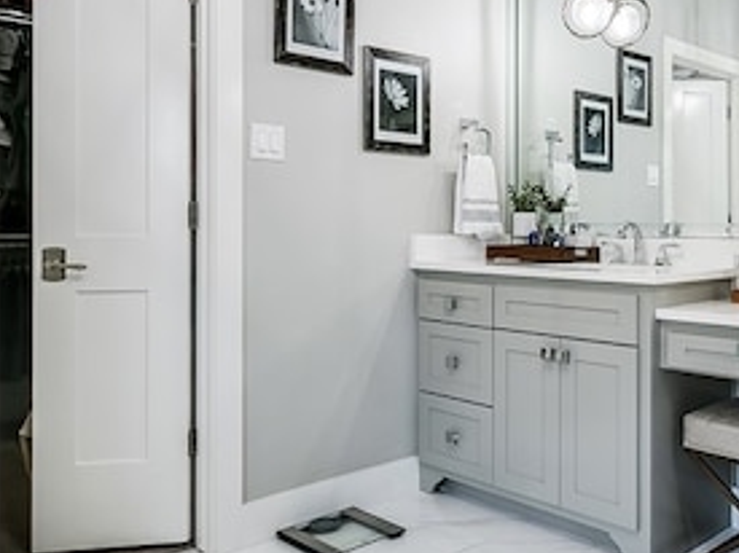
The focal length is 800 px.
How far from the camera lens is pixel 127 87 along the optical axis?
9.04 feet

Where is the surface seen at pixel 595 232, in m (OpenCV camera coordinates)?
(0.92, -0.18, 3.15)

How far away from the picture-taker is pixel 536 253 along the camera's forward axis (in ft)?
9.71

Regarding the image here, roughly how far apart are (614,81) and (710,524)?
5.53 feet

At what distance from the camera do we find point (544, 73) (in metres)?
3.32

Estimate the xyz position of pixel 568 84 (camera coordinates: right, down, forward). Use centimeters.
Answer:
(83, -80, 321)

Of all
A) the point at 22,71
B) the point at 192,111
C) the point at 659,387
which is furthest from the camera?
the point at 22,71

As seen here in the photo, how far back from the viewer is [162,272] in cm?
281

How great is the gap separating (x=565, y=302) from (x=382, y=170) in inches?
36.9

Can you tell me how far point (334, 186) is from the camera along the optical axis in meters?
3.00

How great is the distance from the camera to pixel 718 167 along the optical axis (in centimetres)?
268

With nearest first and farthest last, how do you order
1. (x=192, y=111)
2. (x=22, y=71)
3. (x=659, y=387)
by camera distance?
1. (x=659, y=387)
2. (x=192, y=111)
3. (x=22, y=71)

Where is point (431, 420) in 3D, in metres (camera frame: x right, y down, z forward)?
(0.26, 0.55, 3.19)

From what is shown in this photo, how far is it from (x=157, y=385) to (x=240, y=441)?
0.33 metres

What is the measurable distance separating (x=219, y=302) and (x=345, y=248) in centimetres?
52

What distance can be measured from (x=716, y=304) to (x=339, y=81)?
5.11 ft

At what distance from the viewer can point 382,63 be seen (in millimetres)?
3073

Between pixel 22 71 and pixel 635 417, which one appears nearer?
pixel 635 417

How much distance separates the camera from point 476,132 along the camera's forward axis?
11.0 ft

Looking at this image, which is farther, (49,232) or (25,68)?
(25,68)

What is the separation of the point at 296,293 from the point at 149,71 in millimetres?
880

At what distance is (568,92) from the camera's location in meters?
3.21
